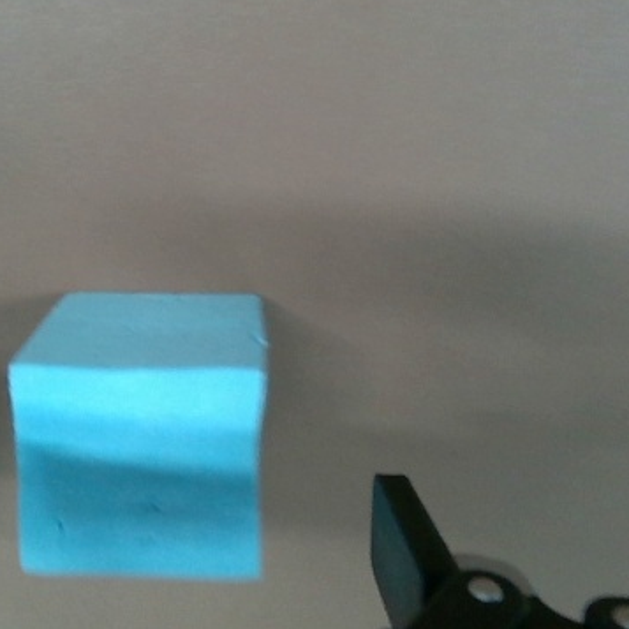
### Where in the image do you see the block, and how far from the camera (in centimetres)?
(140, 430), 16.5 cm

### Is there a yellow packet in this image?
Nope.

